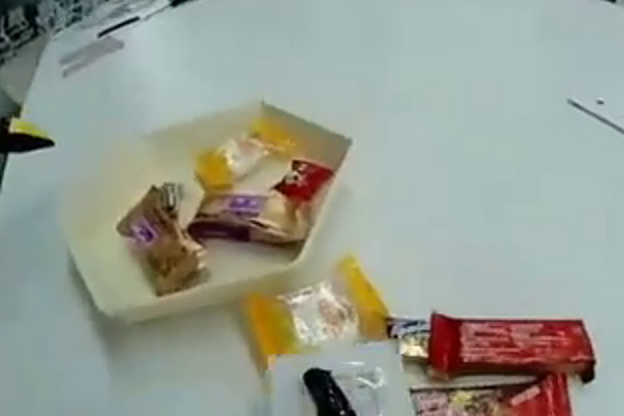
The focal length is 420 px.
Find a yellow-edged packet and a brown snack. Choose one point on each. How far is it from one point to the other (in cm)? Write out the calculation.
Yellow-edged packet: at (341, 311), depth ≈ 20.8 cm
Brown snack: at (171, 261), depth ≈ 24.2 cm
Difference across the image ≈ 10.7 cm
Depth difference = 24.2 − 20.8 = 3.4 cm
Distance = √(difference across the image² + depth difference²) = √(10.7² + 3.4²) = 11.2 cm
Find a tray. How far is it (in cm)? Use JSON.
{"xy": [159, 157], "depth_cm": 33.9}
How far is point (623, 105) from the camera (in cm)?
37.3
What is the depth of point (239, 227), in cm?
25.7
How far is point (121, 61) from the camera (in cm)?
64.7
